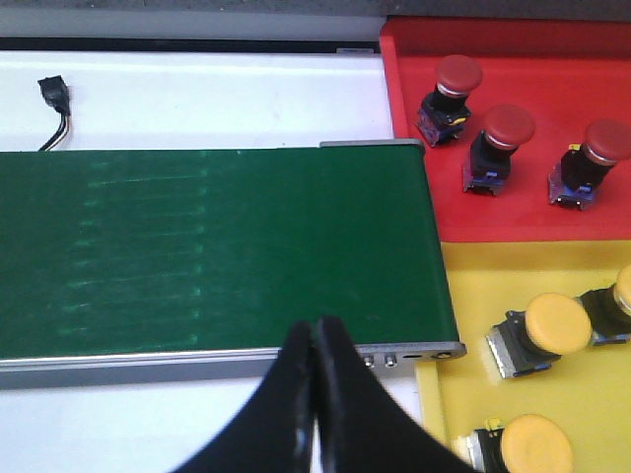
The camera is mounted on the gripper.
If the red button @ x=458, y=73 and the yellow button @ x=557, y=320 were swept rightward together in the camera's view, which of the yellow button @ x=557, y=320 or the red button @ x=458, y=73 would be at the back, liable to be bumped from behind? the red button
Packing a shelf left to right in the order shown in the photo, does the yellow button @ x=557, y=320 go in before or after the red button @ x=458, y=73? after
